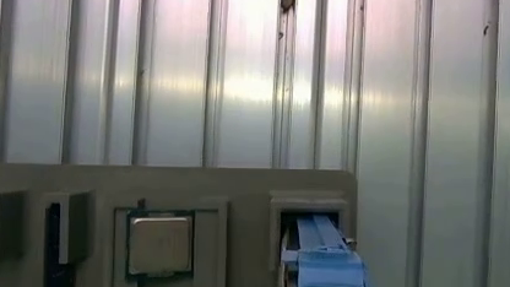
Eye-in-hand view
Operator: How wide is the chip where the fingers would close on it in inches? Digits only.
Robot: 1.3
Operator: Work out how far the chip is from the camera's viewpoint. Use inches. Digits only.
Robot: 10.2
